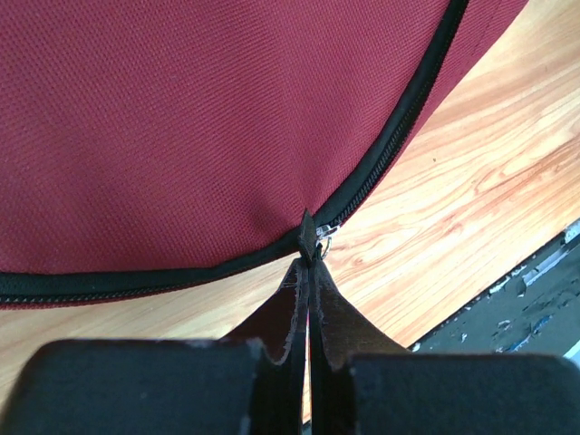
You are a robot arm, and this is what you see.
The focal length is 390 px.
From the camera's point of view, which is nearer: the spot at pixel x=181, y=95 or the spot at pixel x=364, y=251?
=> The spot at pixel x=181, y=95
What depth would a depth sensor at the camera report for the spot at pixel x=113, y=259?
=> Approximately 0.148 m
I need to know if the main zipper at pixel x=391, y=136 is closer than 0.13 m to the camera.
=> Nope
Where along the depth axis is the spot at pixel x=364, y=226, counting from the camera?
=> Approximately 0.202 m
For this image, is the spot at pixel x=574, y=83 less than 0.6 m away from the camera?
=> Yep
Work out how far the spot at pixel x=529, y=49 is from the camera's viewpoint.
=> Approximately 0.227 m
